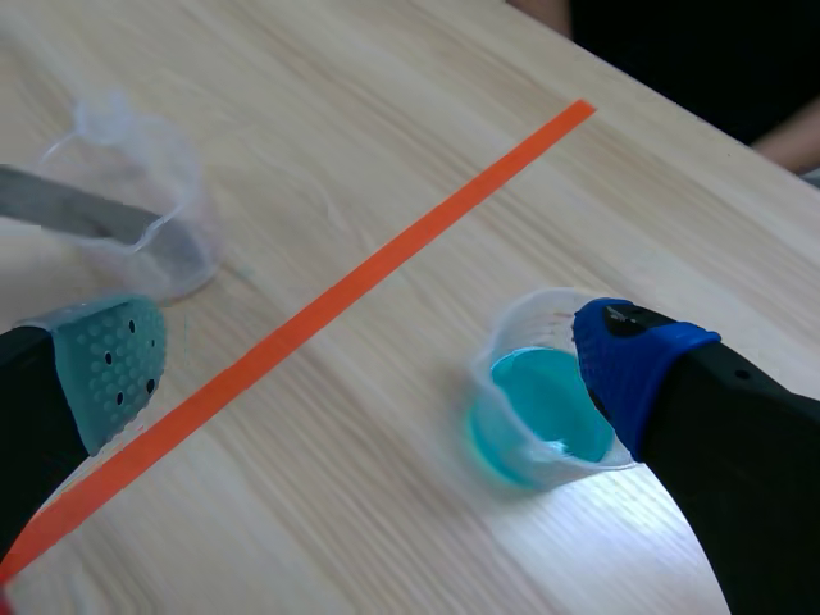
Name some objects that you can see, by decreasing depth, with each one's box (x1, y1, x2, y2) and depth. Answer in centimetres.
- clear plastic measuring cup: [470, 288, 634, 489], 29.6 cm
- orange tape strip: [0, 101, 594, 582], 28.0 cm
- clear plastic measuring cup: [33, 91, 223, 301], 26.7 cm

